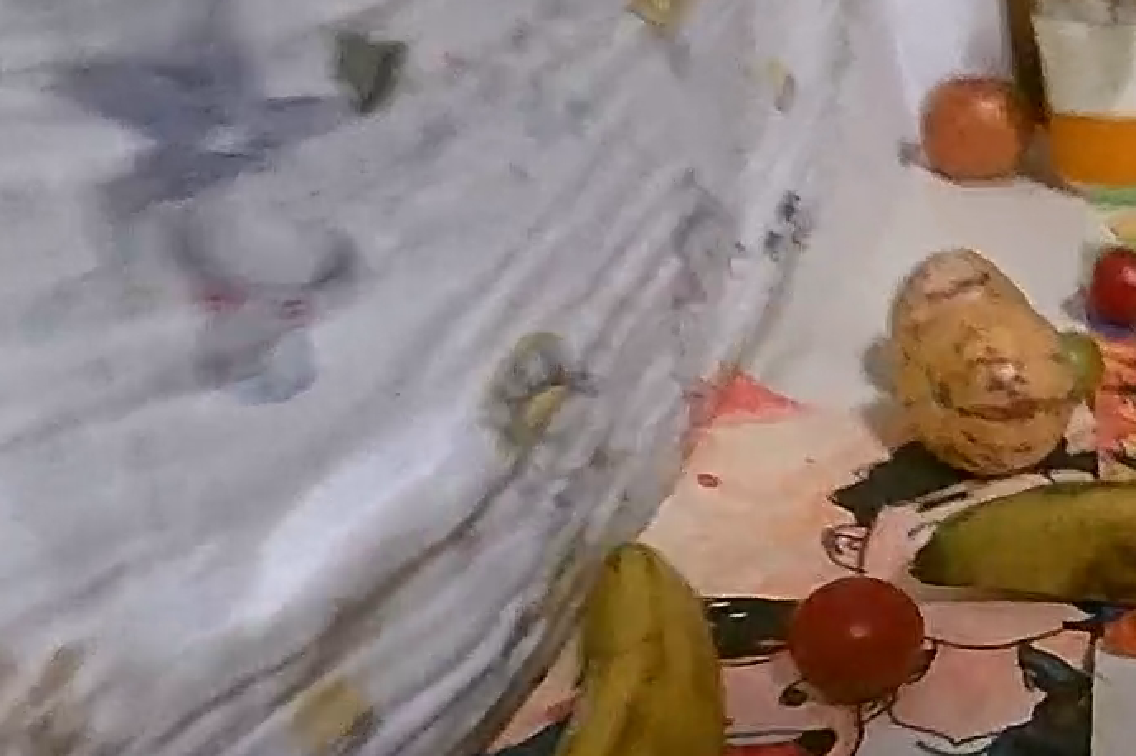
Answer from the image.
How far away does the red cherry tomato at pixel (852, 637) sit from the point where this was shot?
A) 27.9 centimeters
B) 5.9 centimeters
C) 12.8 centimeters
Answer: A
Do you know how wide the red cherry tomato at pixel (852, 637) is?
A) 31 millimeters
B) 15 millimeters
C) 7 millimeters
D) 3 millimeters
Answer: A
